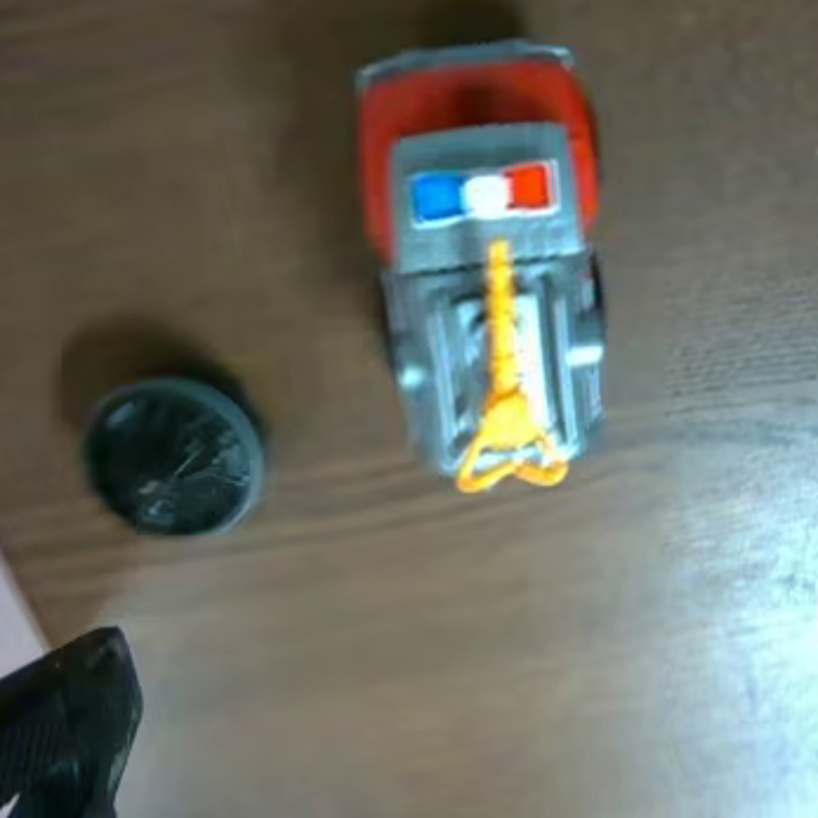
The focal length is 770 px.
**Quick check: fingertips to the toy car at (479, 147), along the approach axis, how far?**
About 9.8cm

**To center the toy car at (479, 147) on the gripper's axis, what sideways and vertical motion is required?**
Left 0.6cm and up 5.1cm

